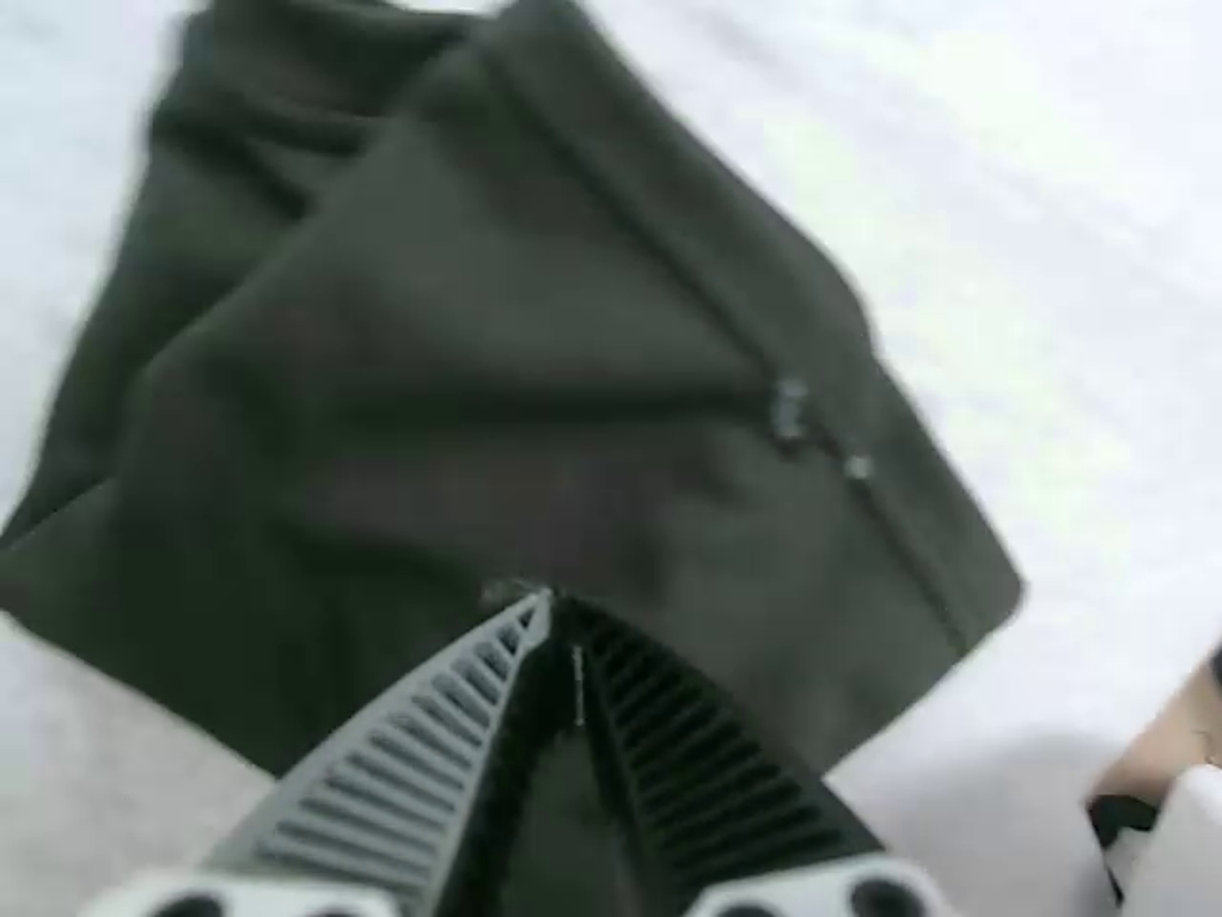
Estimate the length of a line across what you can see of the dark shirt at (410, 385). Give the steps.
Actual span ≈ 17.8 cm
Edge pixels: (62, 385), (894, 385)
Span in pixels = 894 - 62 = 832 px
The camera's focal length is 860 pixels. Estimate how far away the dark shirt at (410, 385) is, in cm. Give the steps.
Distance from the camera = focal length * actual span / span in pixels = 860 * 17.8 / 832 = 18.4 cm
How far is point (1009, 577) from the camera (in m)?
0.191
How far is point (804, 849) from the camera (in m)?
0.083
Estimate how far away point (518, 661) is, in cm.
11.2
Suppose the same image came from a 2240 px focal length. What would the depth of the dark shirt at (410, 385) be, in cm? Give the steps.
Distance from the camera = focal length * actual span / span in pixels = 2240 * 17.8 / 832 = 47.9 cm
